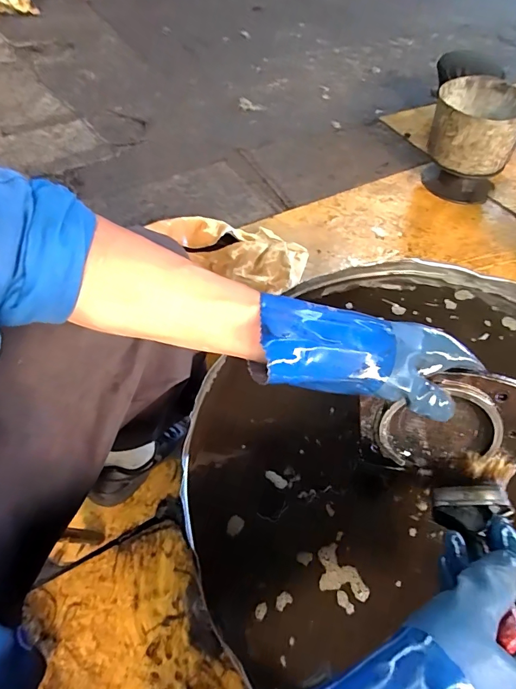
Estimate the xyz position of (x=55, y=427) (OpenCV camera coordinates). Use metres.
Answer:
(-0.203, 0.084, 0.456)

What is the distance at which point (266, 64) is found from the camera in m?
1.831

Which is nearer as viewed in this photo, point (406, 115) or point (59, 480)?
point (59, 480)

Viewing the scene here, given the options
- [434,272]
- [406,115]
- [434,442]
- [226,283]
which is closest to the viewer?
[226,283]

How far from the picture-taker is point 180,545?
0.775 metres

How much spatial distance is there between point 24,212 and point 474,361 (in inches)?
15.50

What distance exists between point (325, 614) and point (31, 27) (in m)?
2.594

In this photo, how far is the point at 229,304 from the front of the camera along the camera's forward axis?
0.366 metres

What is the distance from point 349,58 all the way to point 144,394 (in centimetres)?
207.2

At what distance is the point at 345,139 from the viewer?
1.568 meters

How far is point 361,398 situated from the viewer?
0.409 metres

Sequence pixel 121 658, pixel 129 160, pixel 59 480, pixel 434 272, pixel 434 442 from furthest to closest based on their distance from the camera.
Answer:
pixel 129 160 → pixel 121 658 → pixel 434 272 → pixel 59 480 → pixel 434 442

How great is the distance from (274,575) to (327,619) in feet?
0.198

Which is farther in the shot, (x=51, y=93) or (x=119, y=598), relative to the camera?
(x=51, y=93)

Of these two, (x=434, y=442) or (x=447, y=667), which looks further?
(x=434, y=442)

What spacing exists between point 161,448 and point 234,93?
60.88 inches

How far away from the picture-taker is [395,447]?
0.426 metres

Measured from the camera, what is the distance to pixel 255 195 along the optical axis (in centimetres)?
141.9

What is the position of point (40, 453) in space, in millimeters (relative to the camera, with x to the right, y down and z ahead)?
(-217, 110, 456)

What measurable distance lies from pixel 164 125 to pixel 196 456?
1.454 meters

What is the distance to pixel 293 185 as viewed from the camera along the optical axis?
4.757 feet

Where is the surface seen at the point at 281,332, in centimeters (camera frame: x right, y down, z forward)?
(2.1, -1.0, 33.1)

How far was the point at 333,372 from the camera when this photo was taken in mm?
343
